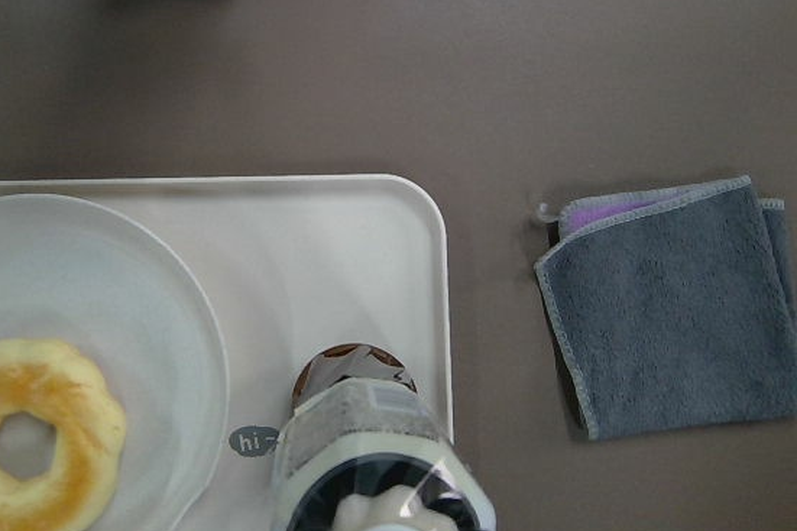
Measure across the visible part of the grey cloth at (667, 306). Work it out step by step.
True span ≈ 12.3 cm
Opposite edges: (654, 192), (682, 426)
Span in pixels = √((682 − 654)² + (426 − 192)²) = 236 px
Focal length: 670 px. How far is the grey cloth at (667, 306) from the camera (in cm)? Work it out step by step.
Depth = focal length × true span ÷ span in pixels = 670 × 12.3 ÷ 236 = 34.9 cm
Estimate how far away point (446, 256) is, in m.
0.358
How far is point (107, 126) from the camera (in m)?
0.374
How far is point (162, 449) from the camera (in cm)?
35.4
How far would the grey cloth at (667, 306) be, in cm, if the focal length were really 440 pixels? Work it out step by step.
Depth = focal length × true span ÷ span in pixels = 440 × 12.3 ÷ 236 = 22.9 cm
